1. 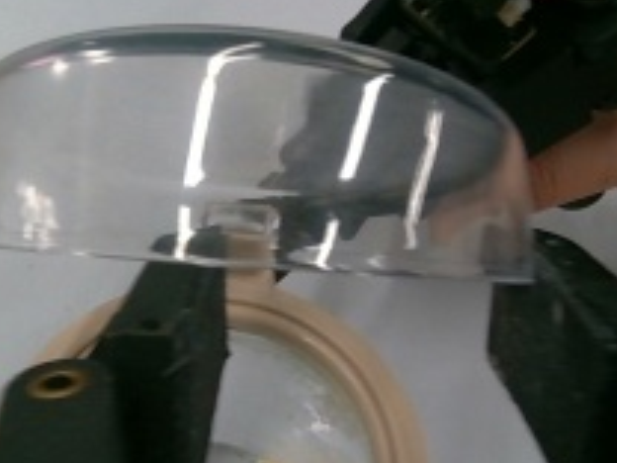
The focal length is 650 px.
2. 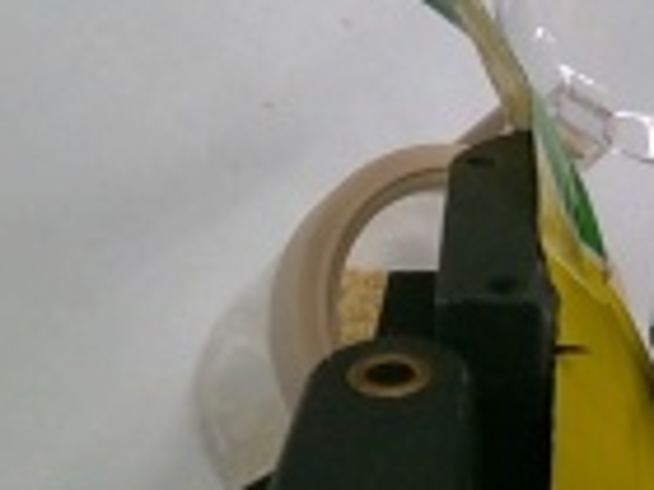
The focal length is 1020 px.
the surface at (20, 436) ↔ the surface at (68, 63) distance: 10.5 cm
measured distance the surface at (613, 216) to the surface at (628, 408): 26.6 cm
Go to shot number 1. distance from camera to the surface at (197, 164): 6.8 cm
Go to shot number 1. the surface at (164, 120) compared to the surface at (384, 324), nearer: the surface at (164, 120)
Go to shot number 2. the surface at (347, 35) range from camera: 33.4 cm
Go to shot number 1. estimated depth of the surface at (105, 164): 7.0 cm
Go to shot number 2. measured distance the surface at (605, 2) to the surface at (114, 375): 16.0 cm
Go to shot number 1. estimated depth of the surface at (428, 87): 7.2 cm
